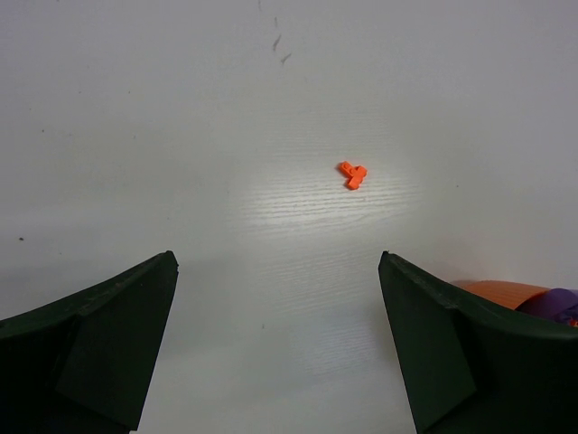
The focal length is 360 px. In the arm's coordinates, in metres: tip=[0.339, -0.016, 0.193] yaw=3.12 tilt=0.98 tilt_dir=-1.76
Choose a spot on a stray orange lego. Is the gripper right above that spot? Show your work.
Stray orange lego: at (356, 174)
Spot straight below the gripper: (234, 255)
Gap right in the picture ≈ 0.120 m
Gap up in the picture ≈ 0.081 m
Picture right, in the arm's axes = (cos(yaw), sin(yaw)) = (cos(3.12), sin(3.12)) = (-1.000, 0.022)
Picture up, in the arm's axes = (-sin(yaw), cos(yaw)) = (-0.022, -1.000)
Move = gap right * picture right + gap up * picture up = 0.120 * (-1.000, 0.022) + 0.081 * (-0.022, -1.000) = (-0.122, -0.078) m
New position = tip + move = (0.339, -0.016) + (-0.122, -0.078) = (0.217, -0.094) m
Length of the move = sqrt((-0.122)^2 + (-0.078)^2) = 0.145 m
Lined up (within 0.02 m)? 0.145 >= 0.02, so no
